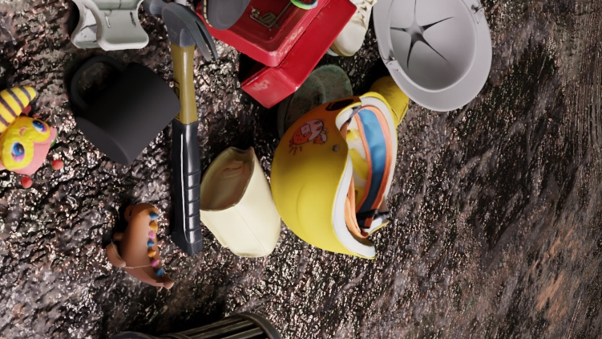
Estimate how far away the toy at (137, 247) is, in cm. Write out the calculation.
Edge pixels: (148, 203), (148, 284)
Actual span ~ 9.7 cm
Span in the image = 284 - 203 = 81 px
Focal length ~ 740 px
Depth = focal length * actual span / span in the image = 740 * 9.7 / 81 = 88.6 cm
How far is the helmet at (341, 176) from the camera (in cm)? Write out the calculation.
Edge pixels: (369, 92), (369, 259)
Actual span ~ 23.2 cm
Span in the image = 259 - 92 = 167 px
Depth = focal length * actual span / span in the image = 740 * 23.2 / 167 = 102.8 cm
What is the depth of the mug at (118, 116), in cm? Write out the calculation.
Edge pixels: (80, 65), (155, 137)
Actual span ~ 11.5 cm
Span in the image = sqrt((155 - 80)**2 + (137 - 65)**2) = 104 px
Depth = focal length * actual span / span in the image = 740 * 11.5 / 104 = 81.8 cm
